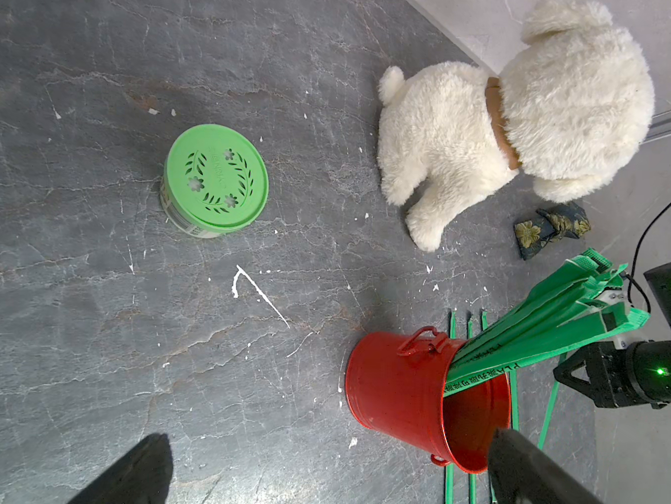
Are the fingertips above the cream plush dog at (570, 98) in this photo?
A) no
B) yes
A
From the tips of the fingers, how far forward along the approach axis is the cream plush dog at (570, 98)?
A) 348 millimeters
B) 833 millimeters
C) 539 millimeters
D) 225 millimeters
D
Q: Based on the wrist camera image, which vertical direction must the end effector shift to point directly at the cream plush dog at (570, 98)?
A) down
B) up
B
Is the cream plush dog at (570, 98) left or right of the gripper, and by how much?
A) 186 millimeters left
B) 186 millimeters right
B
